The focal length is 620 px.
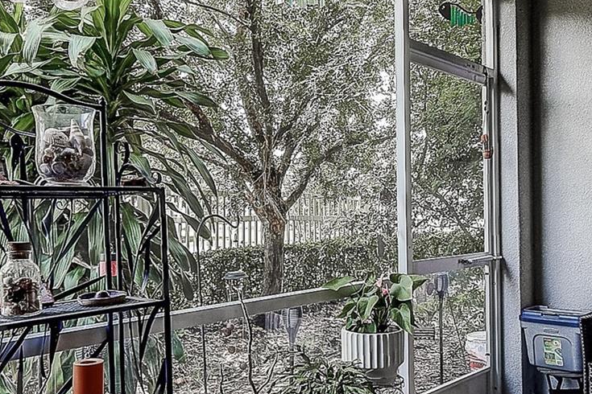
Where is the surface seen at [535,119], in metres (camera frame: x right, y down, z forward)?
(1.57, -0.51, 3.95)

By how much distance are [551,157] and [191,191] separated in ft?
9.22

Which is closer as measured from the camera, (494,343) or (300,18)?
(300,18)

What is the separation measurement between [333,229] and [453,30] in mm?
1549

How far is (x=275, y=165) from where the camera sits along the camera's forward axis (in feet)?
8.36

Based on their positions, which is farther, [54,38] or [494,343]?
[494,343]

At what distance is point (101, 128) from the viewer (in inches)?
64.1

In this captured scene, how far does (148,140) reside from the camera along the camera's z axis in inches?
76.2

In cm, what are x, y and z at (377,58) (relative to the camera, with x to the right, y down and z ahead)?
(41, -69, 309)

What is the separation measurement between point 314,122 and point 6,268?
1600mm

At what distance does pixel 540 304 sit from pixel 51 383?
316 centimetres

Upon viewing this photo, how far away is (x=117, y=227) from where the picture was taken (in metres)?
1.68

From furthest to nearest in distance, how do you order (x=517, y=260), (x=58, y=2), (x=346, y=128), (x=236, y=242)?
(x=517, y=260) > (x=346, y=128) > (x=236, y=242) > (x=58, y=2)

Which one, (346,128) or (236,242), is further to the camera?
(346,128)

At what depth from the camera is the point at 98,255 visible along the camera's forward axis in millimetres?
1692

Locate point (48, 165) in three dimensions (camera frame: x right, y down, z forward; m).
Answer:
(-0.54, -0.07, 1.41)

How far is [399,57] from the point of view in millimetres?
3095

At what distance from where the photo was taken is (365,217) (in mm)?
2998

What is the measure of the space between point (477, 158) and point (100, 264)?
107 inches

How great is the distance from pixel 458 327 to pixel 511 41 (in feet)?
5.93

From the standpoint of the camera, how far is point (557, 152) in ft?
12.6

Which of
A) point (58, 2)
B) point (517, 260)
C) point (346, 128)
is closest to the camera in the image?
point (58, 2)

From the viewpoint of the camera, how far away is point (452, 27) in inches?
140
